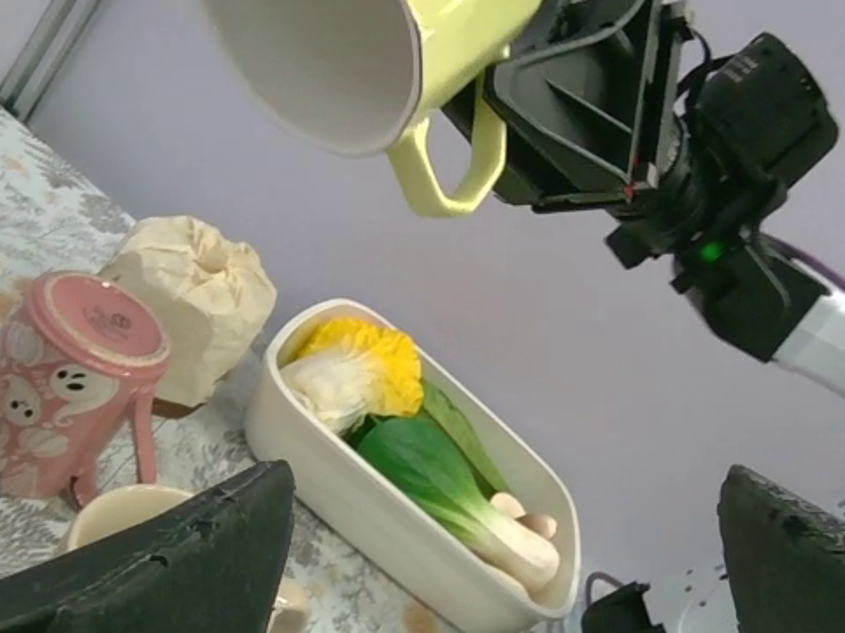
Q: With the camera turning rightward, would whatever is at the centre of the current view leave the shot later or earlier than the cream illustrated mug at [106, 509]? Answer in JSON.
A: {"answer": "later"}
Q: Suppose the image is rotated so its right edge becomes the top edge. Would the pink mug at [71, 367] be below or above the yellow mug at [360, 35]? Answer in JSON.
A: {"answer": "below"}
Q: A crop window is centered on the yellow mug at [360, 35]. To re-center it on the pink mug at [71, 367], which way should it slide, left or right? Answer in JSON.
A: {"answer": "left"}
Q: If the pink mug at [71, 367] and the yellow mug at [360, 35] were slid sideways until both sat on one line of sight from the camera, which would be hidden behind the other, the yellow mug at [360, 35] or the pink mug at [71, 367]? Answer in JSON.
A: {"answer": "the pink mug"}
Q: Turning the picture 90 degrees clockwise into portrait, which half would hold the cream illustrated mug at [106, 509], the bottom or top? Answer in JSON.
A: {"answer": "top"}
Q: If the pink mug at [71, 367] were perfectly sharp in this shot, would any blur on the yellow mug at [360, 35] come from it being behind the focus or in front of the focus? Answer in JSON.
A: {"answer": "in front of the focus"}
